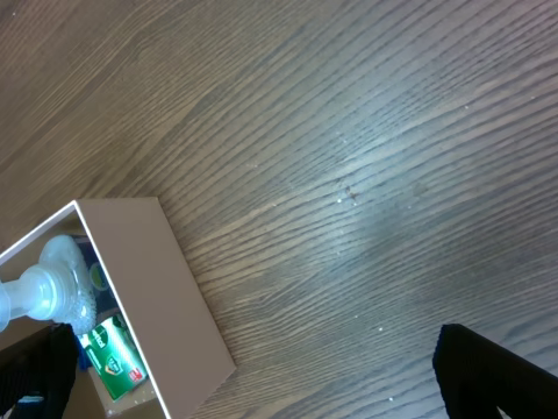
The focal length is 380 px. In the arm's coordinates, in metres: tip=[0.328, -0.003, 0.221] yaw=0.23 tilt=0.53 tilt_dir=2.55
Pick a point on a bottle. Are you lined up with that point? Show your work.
Bottle: at (50, 295)
Going straight down, the gripper lands at: (356, 239)
Error right in the picture ≈ -0.205 m
Error up in the picture ≈ -0.039 m
Picture right, in the arm's axes = (cos(yaw), sin(yaw)) = (cos(0.23), sin(0.23)) = (0.974, 0.228)
Picture up, in the arm's axes = (-sin(yaw), cos(yaw)) = (-0.228, 0.974)
Move = error right · picture right + error up · picture up = -0.205 · (0.974, 0.228) + (-0.039) · (-0.228, 0.974) = (-0.191, -0.085) m
Target = tip + move = (0.328, -0.003) + (-0.191, -0.085) = (0.137, -0.088) m
Length of the move = √((-0.191)² + (-0.085)²) = 0.209 m
Lined up (within 0.02 m)? 0.209 ≥ 0.02, so no
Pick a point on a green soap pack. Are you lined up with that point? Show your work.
Green soap pack: at (107, 343)
Going straight down, the gripper lands at: (356, 239)
Error right in the picture ≈ -0.244 m
Error up in the picture ≈ -0.120 m
Picture right, in the arm's axes = (cos(yaw), sin(yaw)) = (cos(0.23), sin(0.23)) = (0.974, 0.228)
Picture up, in the arm's axes = (-sin(yaw), cos(yaw)) = (-0.228, 0.974)
Move = error right · picture right + error up · picture up = -0.244 · (0.974, 0.228) + (-0.120) · (-0.228, 0.974) = (-0.210, -0.173) m
Target = tip + move = (0.328, -0.003) + (-0.210, -0.173) = (0.118, -0.176) m
Length of the move = √((-0.210)² + (-0.173)²) = 0.272 m
Lined up (within 0.02 m)? 0.272 ≥ 0.02, so no
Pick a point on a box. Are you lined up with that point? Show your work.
Box: at (185, 354)
Going straight down, the gripper lands at: (356, 239)
Error right in the picture ≈ -0.127 m
Error up in the picture ≈ -0.095 m
Picture right, in the arm's axes = (cos(yaw), sin(yaw)) = (cos(0.23), sin(0.23)) = (0.974, 0.228)
Picture up, in the arm's axes = (-sin(yaw), cos(yaw)) = (-0.228, 0.974)
Move = error right · picture right + error up · picture up = -0.127 · (0.974, 0.228) + (-0.095) · (-0.228, 0.974) = (-0.102, -0.121) m
Target = tip + move = (0.328, -0.003) + (-0.102, -0.121) = (0.226, -0.124) m
Length of the move = √((-0.102)² + (-0.121)²) = 0.158 m
Lined up (within 0.02 m)? 0.158 ≥ 0.02, so no
